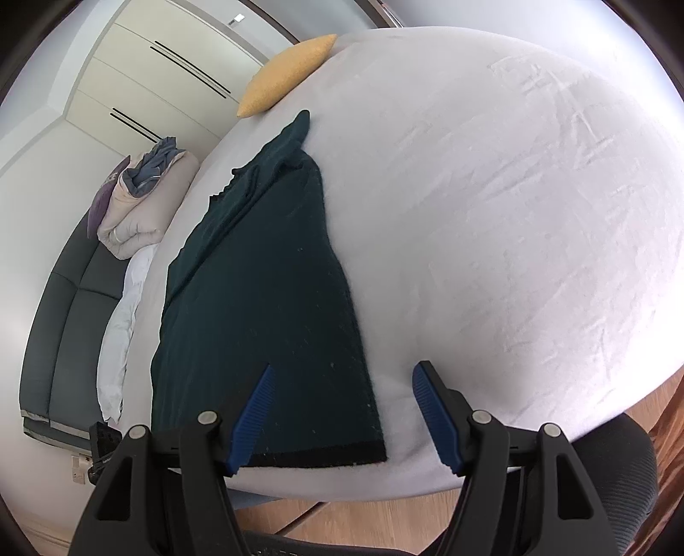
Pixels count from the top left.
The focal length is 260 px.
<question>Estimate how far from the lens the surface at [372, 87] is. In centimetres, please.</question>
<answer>29.6 centimetres</answer>
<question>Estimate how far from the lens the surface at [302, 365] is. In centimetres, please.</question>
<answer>17.0 centimetres</answer>
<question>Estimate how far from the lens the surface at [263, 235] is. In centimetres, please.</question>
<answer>28.3 centimetres</answer>
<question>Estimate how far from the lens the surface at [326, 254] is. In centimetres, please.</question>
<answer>19.7 centimetres</answer>
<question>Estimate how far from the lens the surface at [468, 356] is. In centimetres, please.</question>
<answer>10.9 centimetres</answer>
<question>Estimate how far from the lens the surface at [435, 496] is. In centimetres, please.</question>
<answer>49.5 centimetres</answer>
